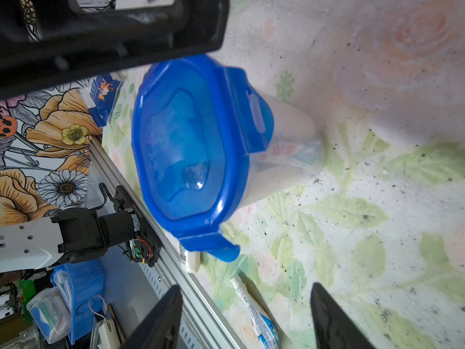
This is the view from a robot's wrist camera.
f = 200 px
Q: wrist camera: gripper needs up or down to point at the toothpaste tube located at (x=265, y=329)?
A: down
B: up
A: A
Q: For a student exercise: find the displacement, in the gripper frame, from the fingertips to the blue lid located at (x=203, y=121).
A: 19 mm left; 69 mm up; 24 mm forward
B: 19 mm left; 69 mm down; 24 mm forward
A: A
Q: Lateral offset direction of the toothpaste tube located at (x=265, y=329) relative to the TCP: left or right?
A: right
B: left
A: A
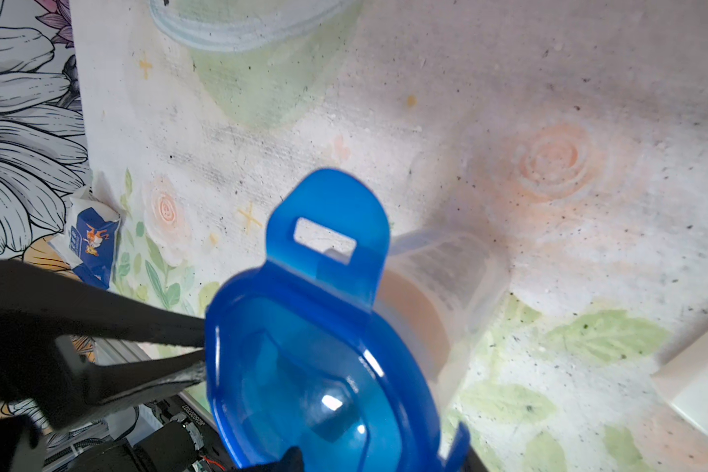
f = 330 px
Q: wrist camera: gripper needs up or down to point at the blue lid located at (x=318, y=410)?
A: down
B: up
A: B
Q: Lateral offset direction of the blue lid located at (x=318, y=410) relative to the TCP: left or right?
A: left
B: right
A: A
